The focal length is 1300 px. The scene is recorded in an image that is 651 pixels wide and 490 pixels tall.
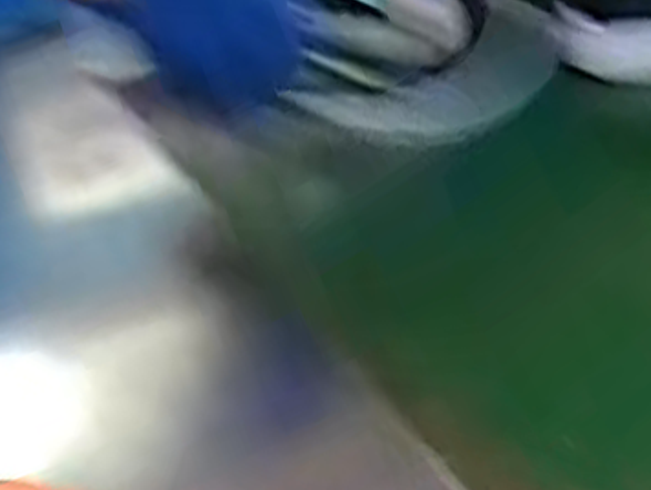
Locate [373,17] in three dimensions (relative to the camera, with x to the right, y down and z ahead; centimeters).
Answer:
(3.0, -14.1, 79.5)

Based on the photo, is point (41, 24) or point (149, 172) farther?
point (149, 172)

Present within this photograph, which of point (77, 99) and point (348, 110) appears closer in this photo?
point (348, 110)

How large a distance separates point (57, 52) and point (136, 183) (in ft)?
0.825

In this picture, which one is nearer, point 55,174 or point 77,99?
point 77,99

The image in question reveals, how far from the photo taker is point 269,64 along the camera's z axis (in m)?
0.884

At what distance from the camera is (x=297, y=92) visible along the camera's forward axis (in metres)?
0.807

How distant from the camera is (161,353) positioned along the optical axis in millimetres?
1366

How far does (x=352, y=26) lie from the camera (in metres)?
0.782

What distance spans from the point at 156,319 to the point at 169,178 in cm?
16.2

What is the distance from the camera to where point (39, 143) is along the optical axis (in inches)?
52.07

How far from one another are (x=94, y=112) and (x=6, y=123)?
85 mm

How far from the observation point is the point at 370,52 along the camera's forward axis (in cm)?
80.0

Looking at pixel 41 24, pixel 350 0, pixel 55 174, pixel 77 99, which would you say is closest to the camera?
pixel 350 0

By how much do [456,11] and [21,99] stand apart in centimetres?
57.0

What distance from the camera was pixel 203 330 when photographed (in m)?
1.357

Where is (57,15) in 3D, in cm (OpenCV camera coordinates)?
(-23.8, -20.4, 115.1)

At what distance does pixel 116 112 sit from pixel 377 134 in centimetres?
50.1

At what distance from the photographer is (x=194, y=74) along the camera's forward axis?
894 mm

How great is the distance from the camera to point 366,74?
0.818 m

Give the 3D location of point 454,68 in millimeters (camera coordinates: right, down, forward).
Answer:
(84, -115, 842)

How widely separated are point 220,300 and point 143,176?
0.561ft

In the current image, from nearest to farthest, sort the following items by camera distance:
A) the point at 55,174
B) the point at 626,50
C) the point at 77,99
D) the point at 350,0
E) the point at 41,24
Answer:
the point at 350,0
the point at 626,50
the point at 41,24
the point at 77,99
the point at 55,174
